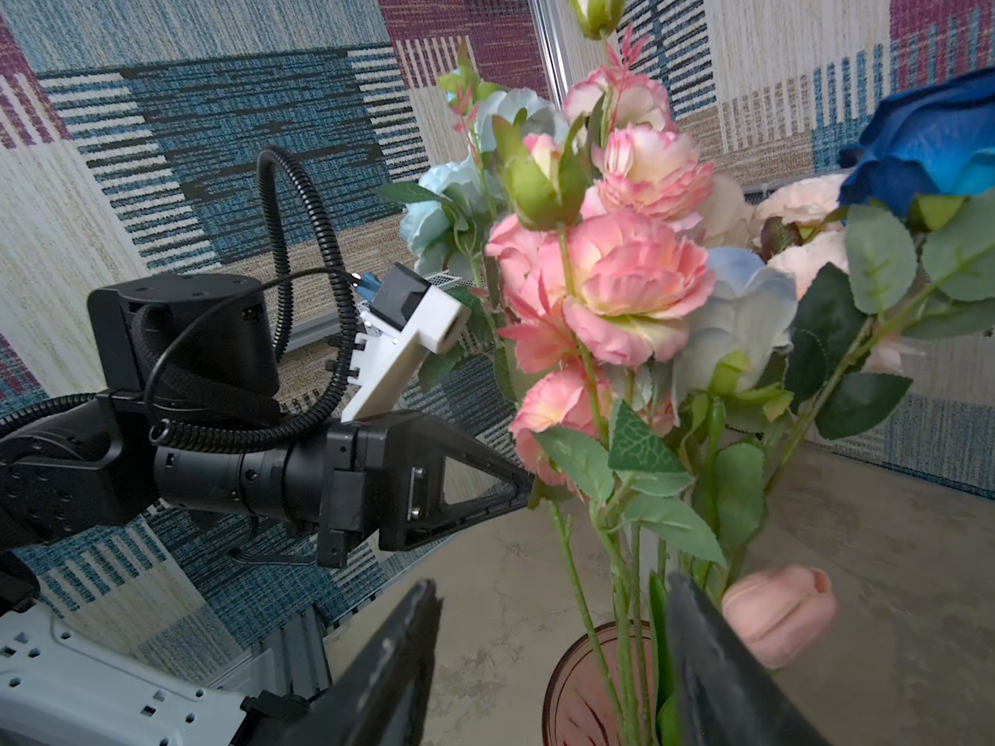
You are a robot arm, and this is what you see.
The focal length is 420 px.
Dragging the mouse pointer from the vase to the rose @ (x=960, y=135) in this image, which way would it move, left or right?
Right.

If paper is unrolled rightward across the image from beyond both, which of the rose @ (x=960, y=135) or the vase vanishes under it first?
The vase.

A scan reads the image's pixels row by row starting from the top. Which does it reach first, the vase or the rose @ (x=960, y=135)?
The rose.

If the vase and the rose @ (x=960, y=135) were slid sideways until both sat on one line of sight from the camera, which would be hidden behind the other, the rose @ (x=960, y=135) or the vase?
The vase.

